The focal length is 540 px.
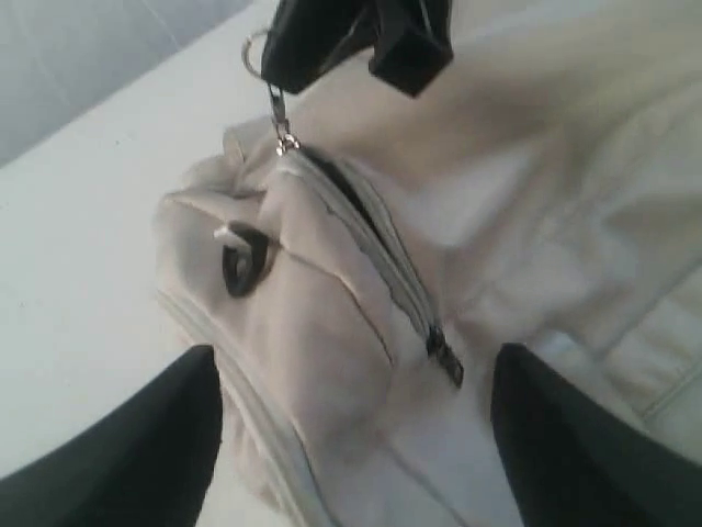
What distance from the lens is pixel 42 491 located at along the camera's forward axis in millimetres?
65

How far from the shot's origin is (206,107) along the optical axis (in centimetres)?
58.4

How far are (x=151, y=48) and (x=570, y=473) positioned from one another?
0.723m

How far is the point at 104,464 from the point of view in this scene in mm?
72

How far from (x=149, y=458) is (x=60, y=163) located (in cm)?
61.3

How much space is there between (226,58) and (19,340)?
1.178 feet

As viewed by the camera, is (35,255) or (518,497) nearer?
(518,497)

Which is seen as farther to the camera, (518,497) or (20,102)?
(20,102)

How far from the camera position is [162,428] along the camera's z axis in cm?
8.6

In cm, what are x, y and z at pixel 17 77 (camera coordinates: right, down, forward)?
(-38.4, -18.7, 63.1)

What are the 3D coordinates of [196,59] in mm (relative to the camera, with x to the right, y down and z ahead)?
(-177, -208, 631)

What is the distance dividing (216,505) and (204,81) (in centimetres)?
43.2

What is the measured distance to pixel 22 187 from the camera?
0.606 meters

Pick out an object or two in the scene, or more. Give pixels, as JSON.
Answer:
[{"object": "bag", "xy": [328, 329]}, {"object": "black D-ring", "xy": [242, 258]}]

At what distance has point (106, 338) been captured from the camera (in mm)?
475

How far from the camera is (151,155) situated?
570mm

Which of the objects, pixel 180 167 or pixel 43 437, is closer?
pixel 43 437

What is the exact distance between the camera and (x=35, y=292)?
0.524 m
